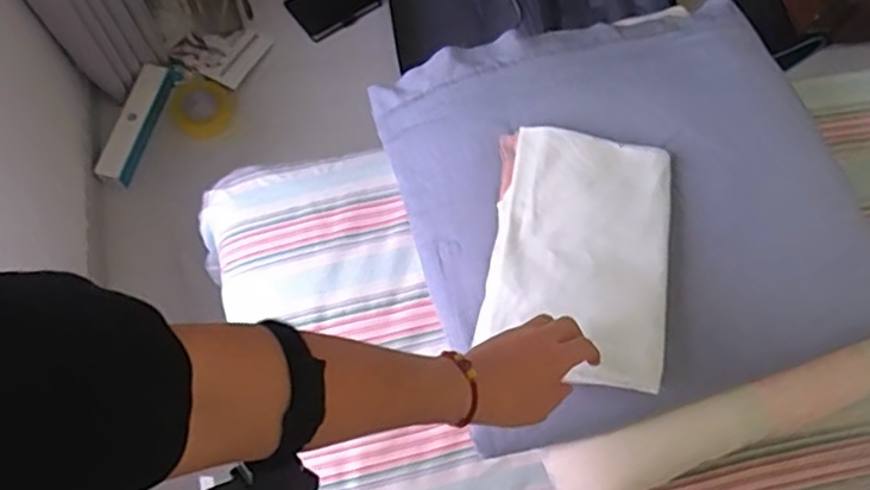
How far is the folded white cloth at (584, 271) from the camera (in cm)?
74.1
